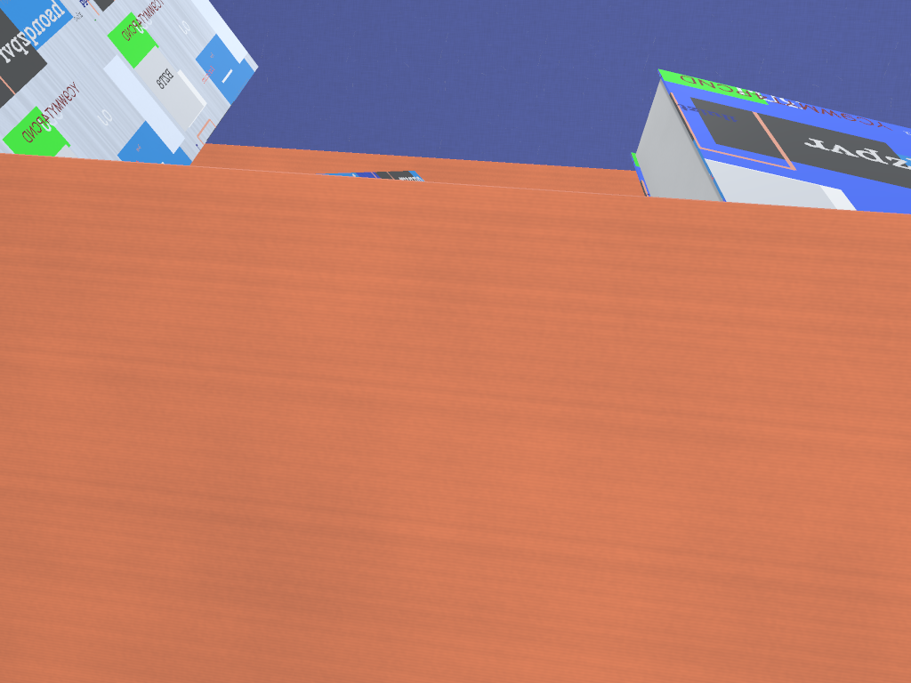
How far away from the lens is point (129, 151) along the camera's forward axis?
0.376m

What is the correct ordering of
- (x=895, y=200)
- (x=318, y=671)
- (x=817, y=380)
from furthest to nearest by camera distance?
(x=895, y=200) > (x=318, y=671) > (x=817, y=380)

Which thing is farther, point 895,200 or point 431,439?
point 895,200

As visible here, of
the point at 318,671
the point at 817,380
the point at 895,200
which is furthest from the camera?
the point at 895,200

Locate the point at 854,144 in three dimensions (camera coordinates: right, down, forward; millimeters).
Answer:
(134, -66, 380)

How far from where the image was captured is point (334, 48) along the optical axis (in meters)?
3.516

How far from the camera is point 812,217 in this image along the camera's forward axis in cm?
15.1

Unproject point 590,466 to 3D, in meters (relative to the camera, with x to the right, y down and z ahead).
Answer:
(0.019, 0.018, 0.161)

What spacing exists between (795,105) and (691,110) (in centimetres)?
6.1

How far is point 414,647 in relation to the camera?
170 mm

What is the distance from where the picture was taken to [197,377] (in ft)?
0.557

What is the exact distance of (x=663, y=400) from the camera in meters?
0.158

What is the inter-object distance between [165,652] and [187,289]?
0.058 metres

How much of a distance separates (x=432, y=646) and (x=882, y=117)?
3020 mm

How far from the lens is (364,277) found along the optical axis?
6.41 inches

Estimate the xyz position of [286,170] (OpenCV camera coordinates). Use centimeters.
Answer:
(-8.6, -8.7, 57.1)

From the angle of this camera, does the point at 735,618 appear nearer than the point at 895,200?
Yes

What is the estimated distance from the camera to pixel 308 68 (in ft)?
11.689

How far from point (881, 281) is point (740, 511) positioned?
0.121 ft

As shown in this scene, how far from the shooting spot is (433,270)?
0.161 metres

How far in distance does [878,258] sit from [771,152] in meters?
0.209

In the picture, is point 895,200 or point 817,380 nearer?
point 817,380

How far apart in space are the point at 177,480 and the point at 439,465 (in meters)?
0.041
